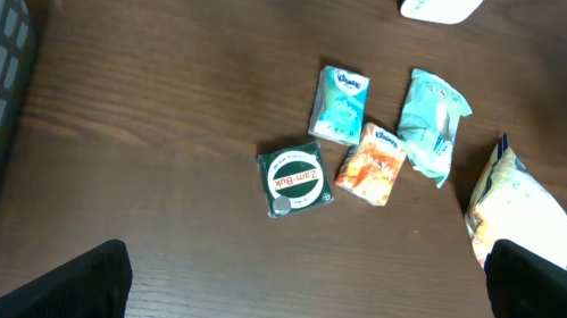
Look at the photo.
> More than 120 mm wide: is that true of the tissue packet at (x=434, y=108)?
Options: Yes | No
No
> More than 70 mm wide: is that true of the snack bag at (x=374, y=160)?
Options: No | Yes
No
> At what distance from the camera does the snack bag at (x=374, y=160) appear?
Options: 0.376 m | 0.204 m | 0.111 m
0.376 m
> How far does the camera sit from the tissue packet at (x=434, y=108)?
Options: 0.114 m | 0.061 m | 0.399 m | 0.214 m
0.399 m
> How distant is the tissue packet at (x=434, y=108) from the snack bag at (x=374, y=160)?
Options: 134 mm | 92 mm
92 mm
